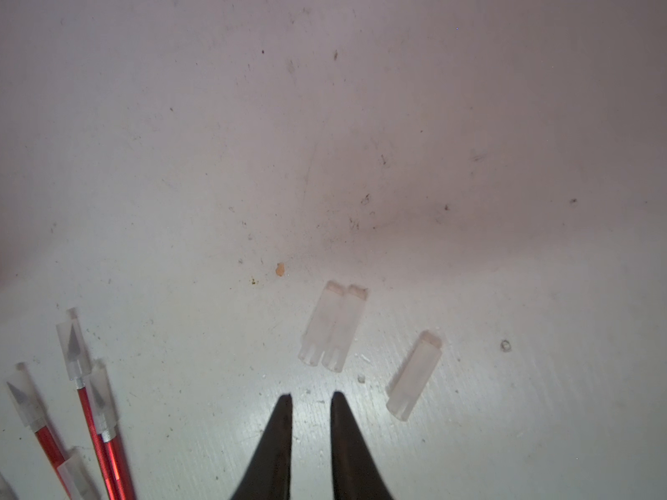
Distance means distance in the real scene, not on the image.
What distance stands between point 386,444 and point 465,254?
11.3 cm

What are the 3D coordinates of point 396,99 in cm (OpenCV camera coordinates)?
(3.3, -7.5, 15.3)

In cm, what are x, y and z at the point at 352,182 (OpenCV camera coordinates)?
(1.0, -3.6, 16.0)

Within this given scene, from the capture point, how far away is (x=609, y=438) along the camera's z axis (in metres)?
0.15

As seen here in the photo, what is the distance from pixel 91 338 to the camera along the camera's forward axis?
0.660 feet

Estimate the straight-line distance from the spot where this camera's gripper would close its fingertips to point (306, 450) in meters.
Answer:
0.11

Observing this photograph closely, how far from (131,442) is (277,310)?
158mm

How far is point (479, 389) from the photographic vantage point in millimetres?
158

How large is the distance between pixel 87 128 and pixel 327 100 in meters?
0.17

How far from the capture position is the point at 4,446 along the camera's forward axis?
0.744ft

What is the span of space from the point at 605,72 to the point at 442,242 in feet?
0.33

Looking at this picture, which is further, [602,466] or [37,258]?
[37,258]

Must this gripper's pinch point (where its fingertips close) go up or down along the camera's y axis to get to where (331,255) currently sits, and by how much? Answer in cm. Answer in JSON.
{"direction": "up", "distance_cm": 4.8}

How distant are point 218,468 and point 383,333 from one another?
0.488 feet

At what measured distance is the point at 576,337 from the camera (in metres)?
0.15

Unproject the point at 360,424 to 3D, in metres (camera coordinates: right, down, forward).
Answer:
(0.016, 0.098, 0.170)

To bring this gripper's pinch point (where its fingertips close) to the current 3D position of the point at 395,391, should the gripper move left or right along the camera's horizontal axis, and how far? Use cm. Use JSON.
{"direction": "right", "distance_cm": 4.2}

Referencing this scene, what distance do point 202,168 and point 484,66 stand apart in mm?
166

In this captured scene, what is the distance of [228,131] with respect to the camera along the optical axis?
0.558 feet

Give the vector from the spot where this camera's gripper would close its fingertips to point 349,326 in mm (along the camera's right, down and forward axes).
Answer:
(15, -8, 72)

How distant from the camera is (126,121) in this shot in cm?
18.2

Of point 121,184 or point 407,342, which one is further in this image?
point 121,184

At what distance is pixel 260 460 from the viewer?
0.215 feet

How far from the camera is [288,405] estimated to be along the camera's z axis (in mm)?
86

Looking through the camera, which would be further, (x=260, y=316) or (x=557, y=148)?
(x=260, y=316)
